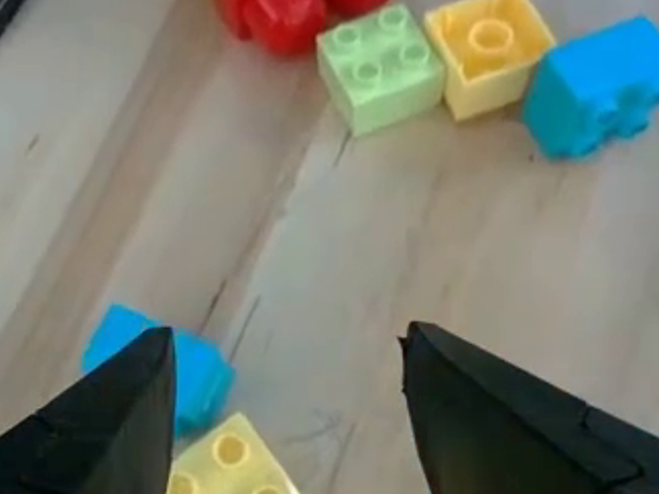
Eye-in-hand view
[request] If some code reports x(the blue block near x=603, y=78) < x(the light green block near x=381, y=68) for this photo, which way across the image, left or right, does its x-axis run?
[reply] left
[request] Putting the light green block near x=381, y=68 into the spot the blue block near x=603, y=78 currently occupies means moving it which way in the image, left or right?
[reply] right
